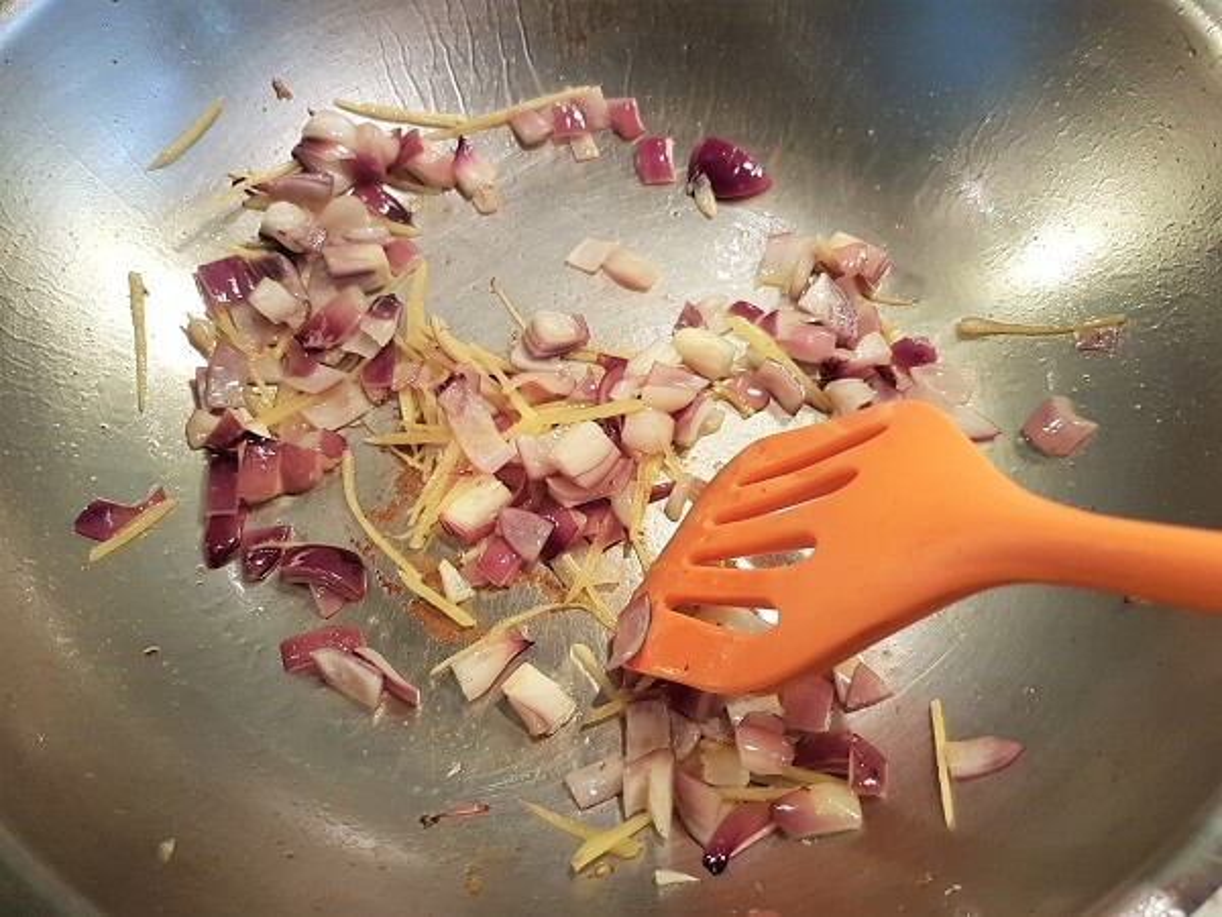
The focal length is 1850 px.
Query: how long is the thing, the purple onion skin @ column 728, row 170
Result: 0.9 inches.
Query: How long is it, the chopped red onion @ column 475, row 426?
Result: 1.0 inches.
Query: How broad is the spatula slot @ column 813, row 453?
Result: 0.2 inches.
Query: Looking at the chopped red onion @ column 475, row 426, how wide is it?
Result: 0.4 inches.
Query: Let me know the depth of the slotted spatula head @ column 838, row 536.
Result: 15.2 inches.
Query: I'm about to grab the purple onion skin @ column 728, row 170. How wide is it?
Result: 0.6 inches.
